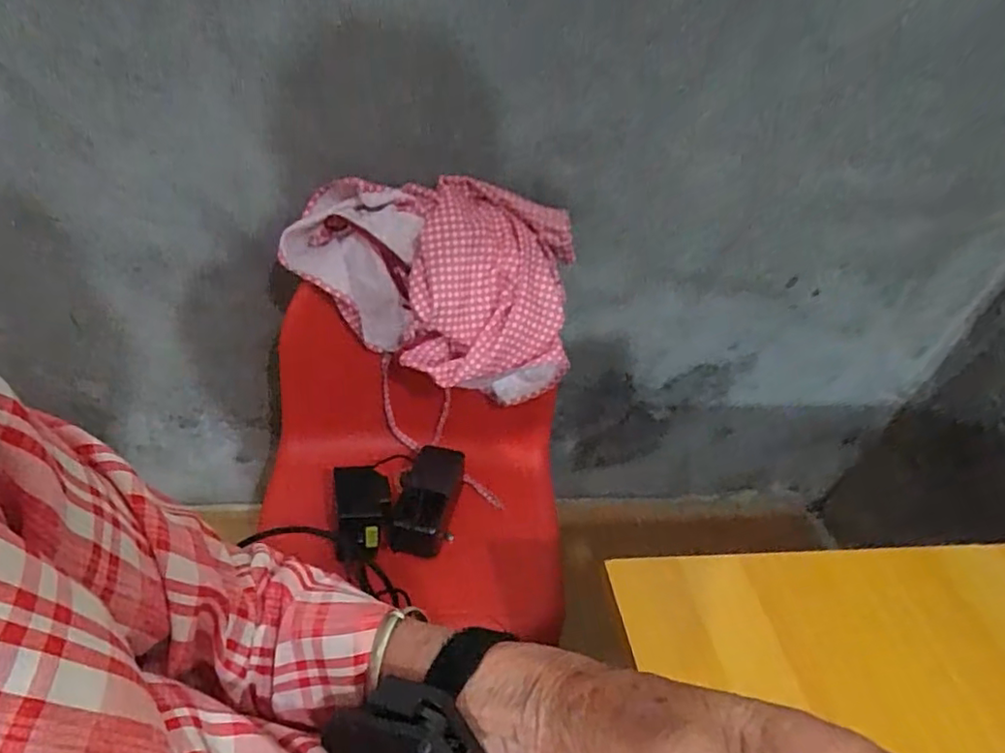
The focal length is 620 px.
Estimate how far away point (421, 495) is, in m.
0.685
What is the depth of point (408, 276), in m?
0.626
